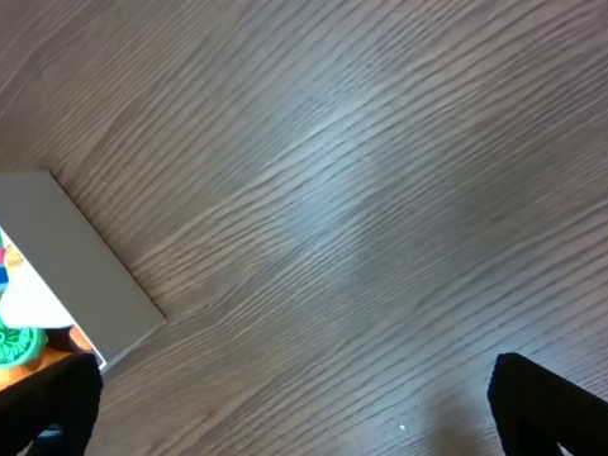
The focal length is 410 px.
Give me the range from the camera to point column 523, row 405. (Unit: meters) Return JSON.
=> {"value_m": 0.082}
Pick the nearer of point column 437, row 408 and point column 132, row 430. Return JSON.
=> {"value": "point column 437, row 408"}
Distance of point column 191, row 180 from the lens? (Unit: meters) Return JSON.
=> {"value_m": 0.366}
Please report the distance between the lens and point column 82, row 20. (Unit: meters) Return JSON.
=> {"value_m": 0.362}
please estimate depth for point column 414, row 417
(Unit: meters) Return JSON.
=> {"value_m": 0.361}
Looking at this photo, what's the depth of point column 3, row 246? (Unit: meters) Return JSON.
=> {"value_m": 0.375}
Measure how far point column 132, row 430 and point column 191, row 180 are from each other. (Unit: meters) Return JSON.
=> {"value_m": 0.276}
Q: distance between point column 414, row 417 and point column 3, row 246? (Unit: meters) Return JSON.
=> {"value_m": 0.409}
